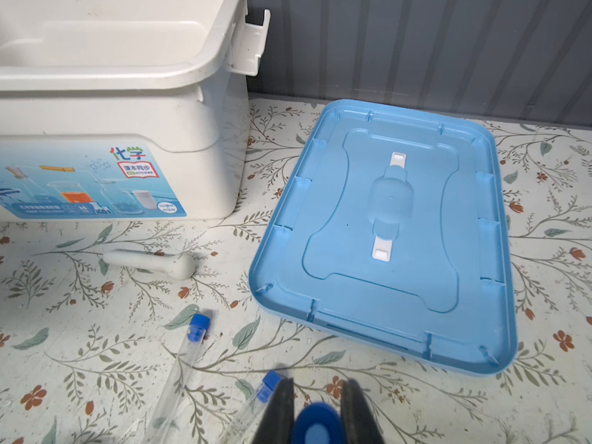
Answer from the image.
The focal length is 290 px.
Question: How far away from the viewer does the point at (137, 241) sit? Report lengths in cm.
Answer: 33.7 cm

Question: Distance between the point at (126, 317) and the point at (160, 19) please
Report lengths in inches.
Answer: 13.0 in

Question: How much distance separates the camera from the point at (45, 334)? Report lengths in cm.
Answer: 28.0 cm

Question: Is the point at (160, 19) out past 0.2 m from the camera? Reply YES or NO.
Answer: YES

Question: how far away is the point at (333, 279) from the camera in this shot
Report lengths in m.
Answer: 0.286 m

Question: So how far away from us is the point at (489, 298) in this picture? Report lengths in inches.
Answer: 10.4 in

